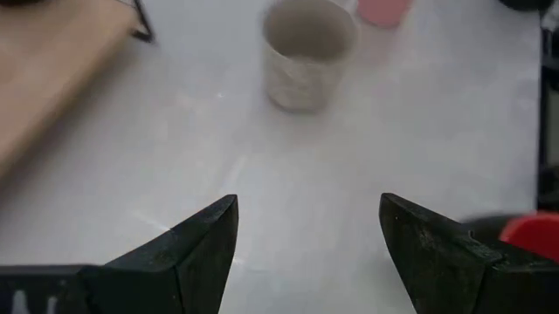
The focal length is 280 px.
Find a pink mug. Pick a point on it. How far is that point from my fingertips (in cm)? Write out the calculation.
Where the fingertips would meet: at (308, 209), depth ≈ 11.0 cm
Pink mug: at (383, 12), depth ≈ 40.1 cm
Forward = object depth - fingertip depth = 40.1 - 11.0 = 29.1 cm
Right of the fingertips ≈ 13.4 cm
Down from the fingertips ≈ -23.0 cm
Straight-line distance = √(forward² + right² + down²) = √(29.1² + 13.4² + (-23.0)²) = 39.4 cm
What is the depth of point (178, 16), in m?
0.40
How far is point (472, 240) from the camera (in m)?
0.07
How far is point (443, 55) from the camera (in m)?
0.42
